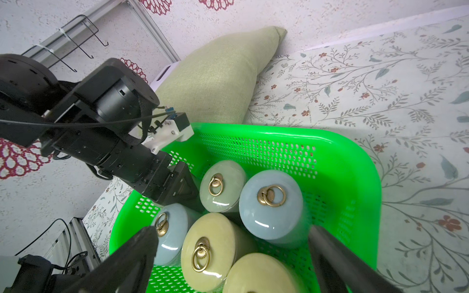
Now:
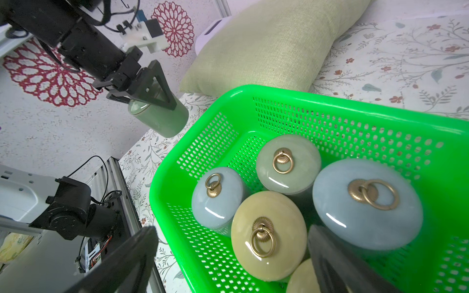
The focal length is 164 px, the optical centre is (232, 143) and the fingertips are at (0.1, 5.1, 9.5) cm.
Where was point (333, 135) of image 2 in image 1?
[258, 152]
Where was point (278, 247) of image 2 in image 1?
[213, 257]
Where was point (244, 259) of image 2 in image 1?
[190, 279]
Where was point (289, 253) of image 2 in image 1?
[222, 260]
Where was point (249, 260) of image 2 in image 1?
[193, 277]
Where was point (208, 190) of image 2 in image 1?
[157, 231]
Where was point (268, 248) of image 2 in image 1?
[205, 262]
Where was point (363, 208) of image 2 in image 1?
[266, 208]
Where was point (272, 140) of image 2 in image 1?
[210, 168]
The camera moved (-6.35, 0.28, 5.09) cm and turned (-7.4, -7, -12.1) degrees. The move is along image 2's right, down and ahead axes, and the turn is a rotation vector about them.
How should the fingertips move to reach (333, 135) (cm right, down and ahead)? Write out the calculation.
Match in image 1: (258, 152)
Lens distortion: small
Without the rotation = (258, 152) rotated by (7.4, 7, 12.1) degrees = (279, 138)
Disparity in x = 279 - 333 = -54 px
Pixels from centre = 279 - 232 = 47 px
Depth = (focal length * move right - pixels from centre * move ahead) / disparity = (164 * (-6.35) - 47 * 5.09) / (-54) = (-1041.4 - 239.23) / (-54) = -1280.63 / (-54) = 23.7 cm
Right of the camera = (x - centre x) * depth / focal length = (333 - 232) * 23.7 / 164 = 14.6 cm
Down from the camera = (y - centre y) * depth / focal length = (135 - 143) * 23.7 / 164 = -1.2 cm
Offset = (right, down, depth) - fingertips = (14.6, -1.2, 23.7) - (0.1, 5.1, 9.5) = (14.5, -6.3, 14.2) cm
Between the fingers? no
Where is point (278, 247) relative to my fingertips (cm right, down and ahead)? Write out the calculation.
Match in image 1: (213, 257)
Lens distortion: small
Without the rotation = (213, 257) rotated by (7.4, 7, 12.1) degrees = (214, 223)
Disparity in x = 214 - 278 = -64 px
Pixels from centre = 214 - 232 = -18 px
Depth = (focal length * move right - pixels from centre * move ahead) / disparity = (164 * (-6.35) - (-18) * 5.09) / (-64) = (-1041.4 - (-91.62)) / (-64) = -949.78 / (-64) = 14.8 cm
Right of the camera ~ 4.2 cm
Down from the camera ~ 8.8 cm
Offset = (right, down, depth) - fingertips = (4.2, 8.8, 14.8) - (0.1, 5.1, 9.5) = (4.1, 3.7, 5.3) cm
Between the fingers? no
